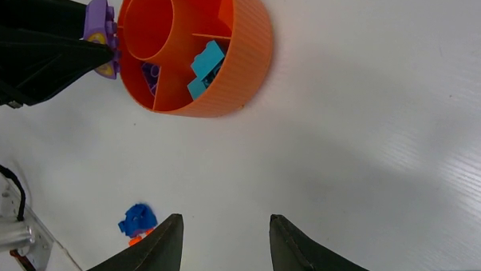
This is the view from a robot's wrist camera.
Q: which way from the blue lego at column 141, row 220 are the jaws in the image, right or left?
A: right
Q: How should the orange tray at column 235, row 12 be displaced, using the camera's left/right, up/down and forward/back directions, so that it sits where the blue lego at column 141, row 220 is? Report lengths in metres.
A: 0.129 to the left, 0.192 down, 0.190 forward
